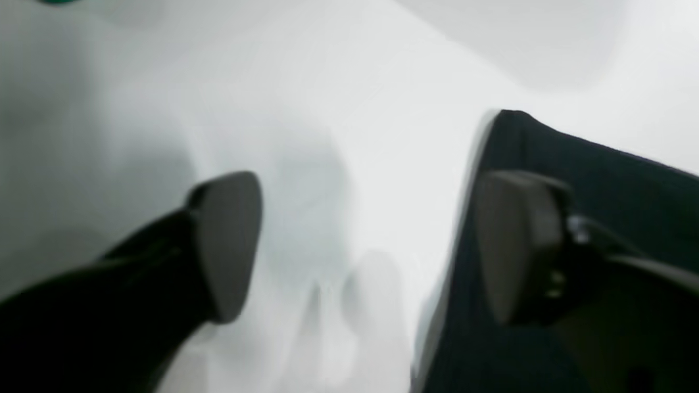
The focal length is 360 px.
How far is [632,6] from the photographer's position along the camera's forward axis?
0.23 m

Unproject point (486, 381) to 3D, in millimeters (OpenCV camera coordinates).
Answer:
(62, 84, 157)

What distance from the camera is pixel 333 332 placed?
6.76 inches

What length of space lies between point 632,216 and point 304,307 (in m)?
0.18

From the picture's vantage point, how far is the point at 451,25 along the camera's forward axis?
23.5 cm

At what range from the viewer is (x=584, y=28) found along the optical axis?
0.23 meters

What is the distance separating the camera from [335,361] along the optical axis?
16.7 centimetres

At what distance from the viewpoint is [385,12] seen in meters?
0.24

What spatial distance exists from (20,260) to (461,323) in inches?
9.11

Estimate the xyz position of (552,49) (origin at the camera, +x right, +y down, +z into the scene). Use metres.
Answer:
(0.131, -0.095, 0.222)

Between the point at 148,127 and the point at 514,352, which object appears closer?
the point at 514,352

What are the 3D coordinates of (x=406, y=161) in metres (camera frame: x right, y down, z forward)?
(0.032, -0.020, 0.201)

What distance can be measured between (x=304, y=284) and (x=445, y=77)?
150 mm

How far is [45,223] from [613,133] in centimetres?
32.4

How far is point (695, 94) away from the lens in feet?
0.66

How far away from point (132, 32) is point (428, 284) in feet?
0.85

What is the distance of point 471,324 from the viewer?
0.17 metres

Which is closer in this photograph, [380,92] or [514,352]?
[514,352]

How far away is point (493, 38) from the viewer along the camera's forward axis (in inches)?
9.01

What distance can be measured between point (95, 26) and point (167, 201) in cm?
15.5
